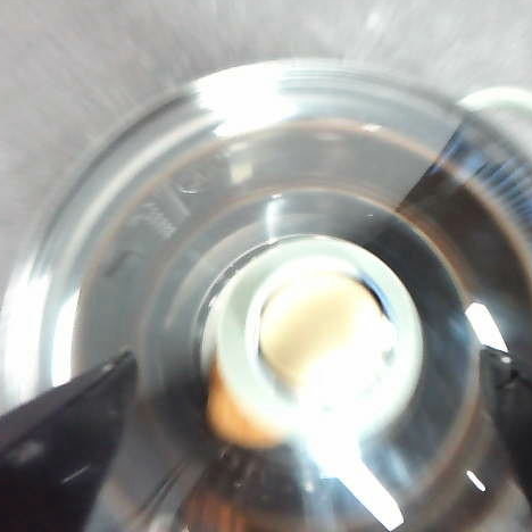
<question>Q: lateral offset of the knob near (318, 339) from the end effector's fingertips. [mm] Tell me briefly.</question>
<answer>3 mm right or so.</answer>
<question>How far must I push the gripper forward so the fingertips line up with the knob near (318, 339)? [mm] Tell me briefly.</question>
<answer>Roughly 24 mm ahead of the tips.</answer>
